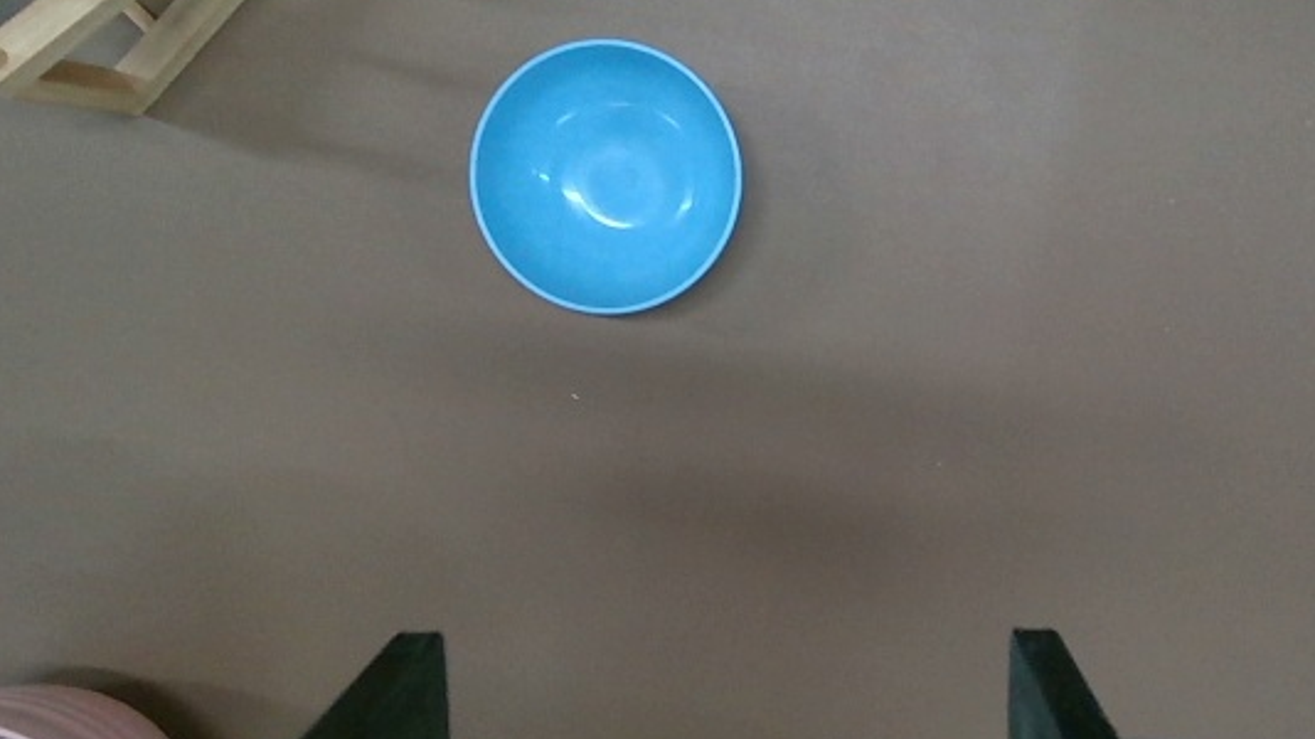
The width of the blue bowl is 13 centimeters.
